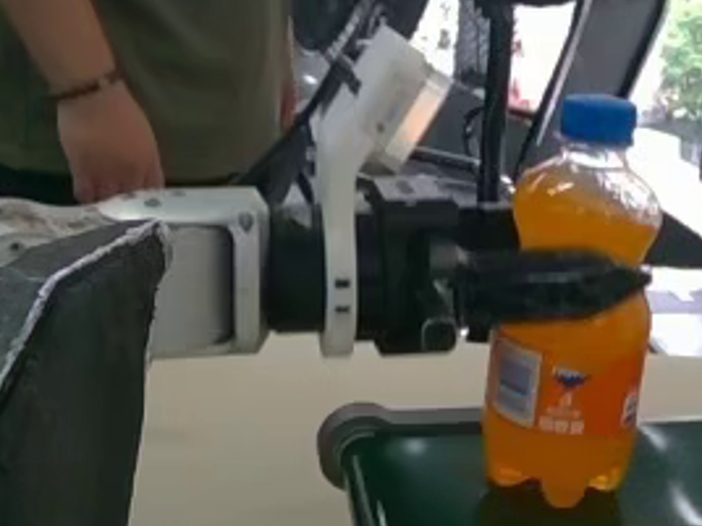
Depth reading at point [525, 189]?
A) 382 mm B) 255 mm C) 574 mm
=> A
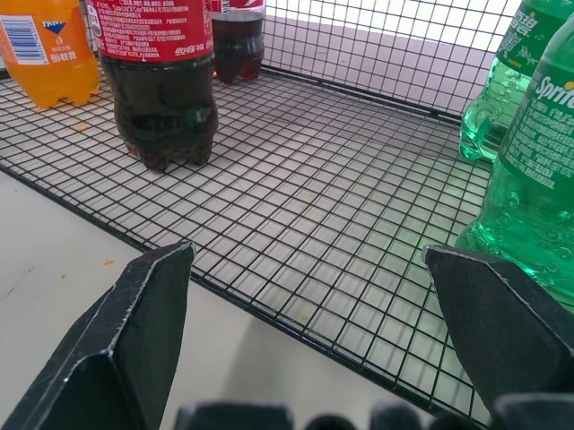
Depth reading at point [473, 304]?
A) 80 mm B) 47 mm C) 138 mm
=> A
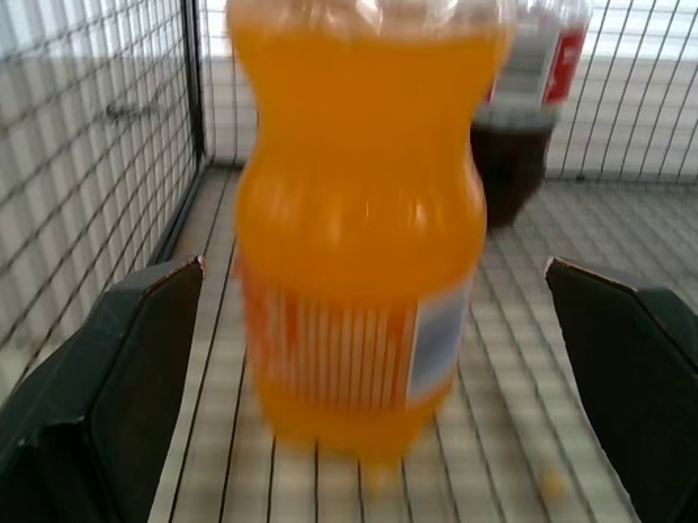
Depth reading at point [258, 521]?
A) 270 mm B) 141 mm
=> B
